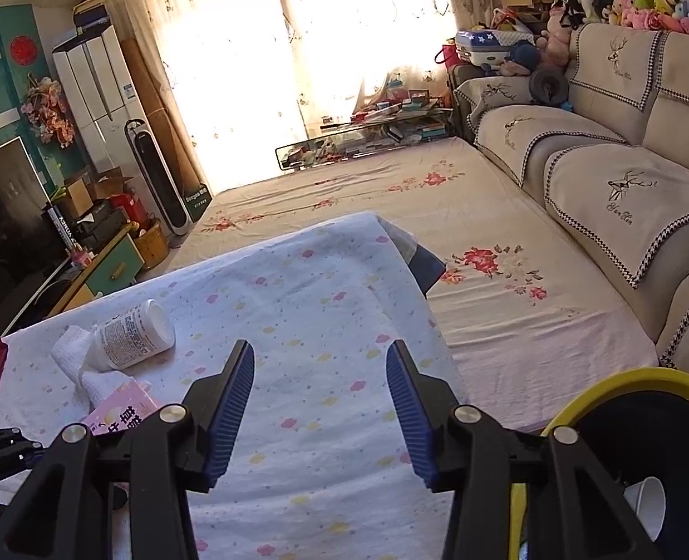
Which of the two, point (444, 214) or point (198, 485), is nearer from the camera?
point (198, 485)

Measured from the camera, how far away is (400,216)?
1.435 meters

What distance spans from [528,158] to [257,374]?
1367 mm

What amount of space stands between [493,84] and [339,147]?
115.5 centimetres

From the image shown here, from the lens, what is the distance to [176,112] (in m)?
2.277

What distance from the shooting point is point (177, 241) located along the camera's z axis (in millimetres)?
2228

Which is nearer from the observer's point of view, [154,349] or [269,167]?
[154,349]

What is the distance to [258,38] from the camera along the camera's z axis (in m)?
2.020

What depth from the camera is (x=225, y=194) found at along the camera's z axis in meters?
2.368

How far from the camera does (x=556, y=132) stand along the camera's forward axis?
3.649ft

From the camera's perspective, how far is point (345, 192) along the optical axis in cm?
178.0

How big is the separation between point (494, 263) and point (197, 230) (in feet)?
5.357

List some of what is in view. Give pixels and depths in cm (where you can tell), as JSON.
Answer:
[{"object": "white cup", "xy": [647, 504]}, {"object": "bottle", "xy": [133, 335], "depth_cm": 24.5}, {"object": "beige sofa", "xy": [628, 178]}, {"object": "flowered mat", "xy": [433, 211], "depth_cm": 140.1}]

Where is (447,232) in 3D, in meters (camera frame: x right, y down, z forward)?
(0.392, -0.175, 1.253)

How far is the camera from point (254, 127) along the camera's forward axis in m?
2.454

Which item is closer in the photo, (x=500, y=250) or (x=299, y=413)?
(x=299, y=413)

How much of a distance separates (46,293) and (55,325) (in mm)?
1570

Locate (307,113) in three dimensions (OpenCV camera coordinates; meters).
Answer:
(-0.275, -1.302, 2.443)
